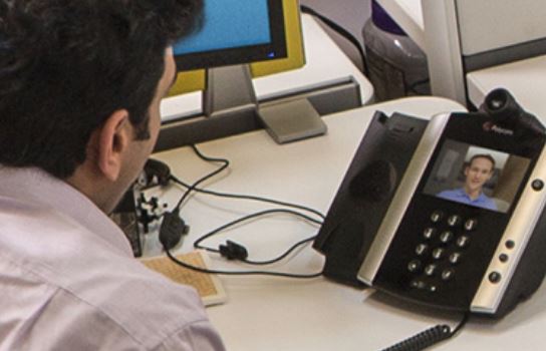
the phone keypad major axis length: 0.2 feet
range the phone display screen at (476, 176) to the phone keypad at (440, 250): 0.2 feet
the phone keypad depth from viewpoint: 4.0 feet
